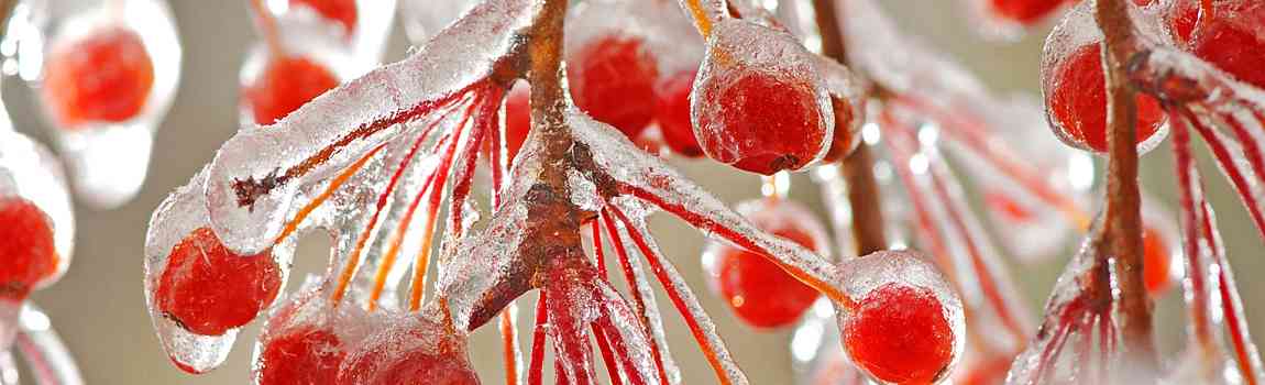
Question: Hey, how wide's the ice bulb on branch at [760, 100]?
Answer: around 0.5 inches

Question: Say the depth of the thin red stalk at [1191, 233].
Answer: around 8.0 inches

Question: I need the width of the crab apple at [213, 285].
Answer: around 0.4 inches

